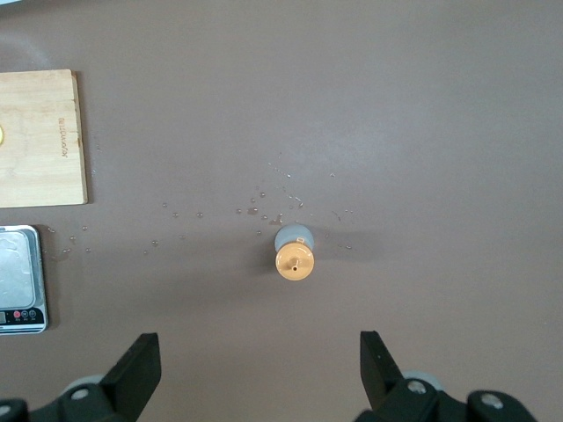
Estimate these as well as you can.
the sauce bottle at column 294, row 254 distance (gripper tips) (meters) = 0.303
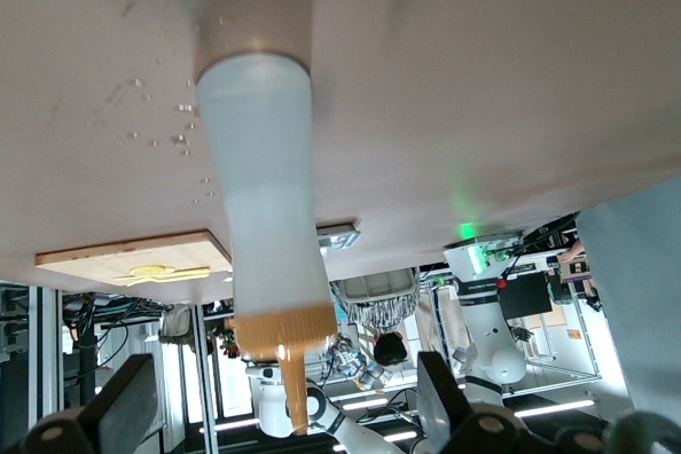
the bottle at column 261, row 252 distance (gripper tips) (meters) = 0.069
